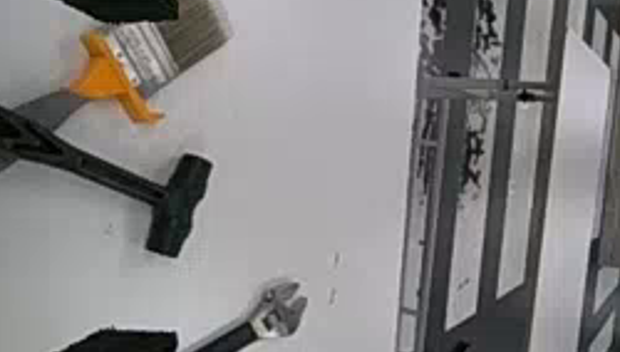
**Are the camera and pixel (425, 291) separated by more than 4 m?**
No

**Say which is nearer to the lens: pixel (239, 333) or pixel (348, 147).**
pixel (239, 333)

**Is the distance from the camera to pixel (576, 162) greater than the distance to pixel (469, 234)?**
No

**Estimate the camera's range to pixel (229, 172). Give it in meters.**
0.43

